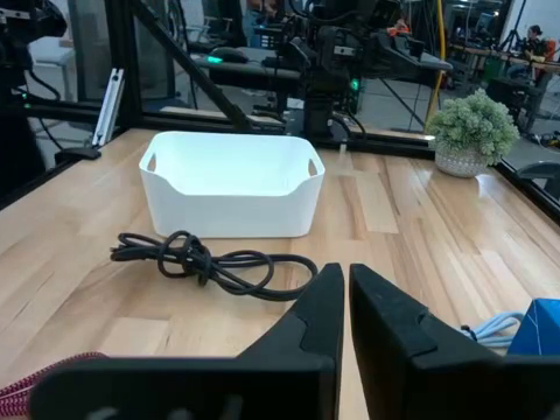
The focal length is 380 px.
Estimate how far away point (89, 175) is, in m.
0.52
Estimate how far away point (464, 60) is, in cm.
445.6
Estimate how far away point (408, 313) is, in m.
0.07
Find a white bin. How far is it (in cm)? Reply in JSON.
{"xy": [231, 202], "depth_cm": 39.6}
